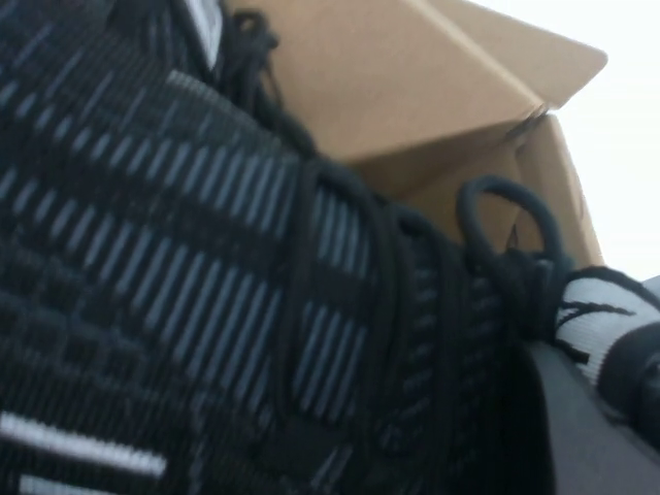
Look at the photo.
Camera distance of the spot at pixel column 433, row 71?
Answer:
The spot at pixel column 433, row 71 sits about 25.7 cm away.
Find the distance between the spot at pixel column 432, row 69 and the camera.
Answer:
25.7 cm from the camera.
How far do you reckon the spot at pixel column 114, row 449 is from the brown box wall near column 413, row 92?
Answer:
I get 21.6 cm.
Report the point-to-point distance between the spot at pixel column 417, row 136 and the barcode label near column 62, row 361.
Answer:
There isn't a barcode label in this view.
